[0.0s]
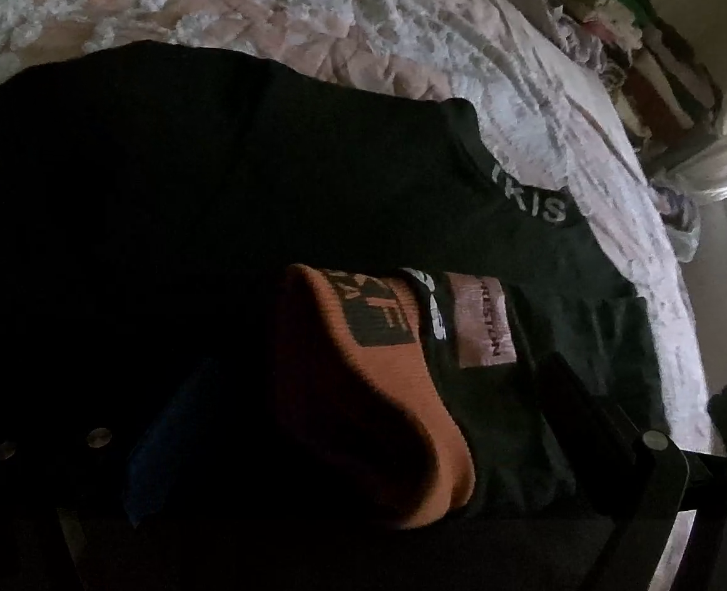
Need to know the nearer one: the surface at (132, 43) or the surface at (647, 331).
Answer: surface at (132, 43)
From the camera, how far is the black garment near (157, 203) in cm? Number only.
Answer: 10.3
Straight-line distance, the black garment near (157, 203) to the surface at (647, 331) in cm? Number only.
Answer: 36.5
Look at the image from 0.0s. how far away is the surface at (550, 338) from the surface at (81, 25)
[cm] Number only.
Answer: 28.9
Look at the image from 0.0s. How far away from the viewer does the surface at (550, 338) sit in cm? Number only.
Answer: 19.6
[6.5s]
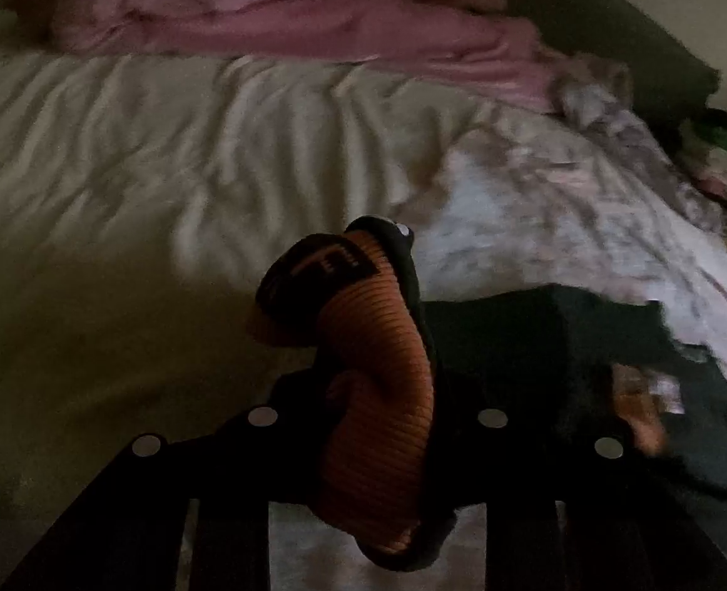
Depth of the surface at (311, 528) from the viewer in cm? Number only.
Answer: 16.2
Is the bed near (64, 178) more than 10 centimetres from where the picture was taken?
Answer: yes
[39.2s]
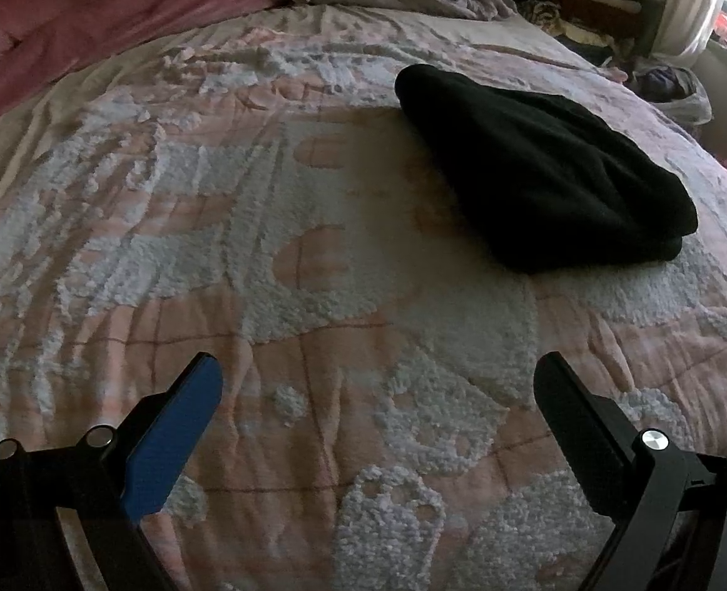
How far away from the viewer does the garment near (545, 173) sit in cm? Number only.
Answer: 20.3
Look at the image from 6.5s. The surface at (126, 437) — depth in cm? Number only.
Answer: 15.8
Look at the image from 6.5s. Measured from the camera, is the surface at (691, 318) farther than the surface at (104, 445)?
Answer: yes
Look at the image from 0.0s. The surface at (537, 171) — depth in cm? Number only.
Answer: 29.8
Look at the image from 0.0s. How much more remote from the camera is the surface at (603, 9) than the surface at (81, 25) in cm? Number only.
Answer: 90.4
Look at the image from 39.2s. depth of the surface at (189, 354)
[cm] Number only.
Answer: 17.8
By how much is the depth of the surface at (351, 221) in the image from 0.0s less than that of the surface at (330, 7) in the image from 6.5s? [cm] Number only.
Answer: 40.1
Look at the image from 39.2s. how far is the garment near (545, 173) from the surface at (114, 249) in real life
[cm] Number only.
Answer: 27.6
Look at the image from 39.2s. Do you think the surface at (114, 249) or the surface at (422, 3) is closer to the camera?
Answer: surface at (114, 249)
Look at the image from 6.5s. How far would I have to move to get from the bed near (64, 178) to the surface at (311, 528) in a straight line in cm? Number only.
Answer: 31.3
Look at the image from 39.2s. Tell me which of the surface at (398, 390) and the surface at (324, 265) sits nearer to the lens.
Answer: surface at (398, 390)
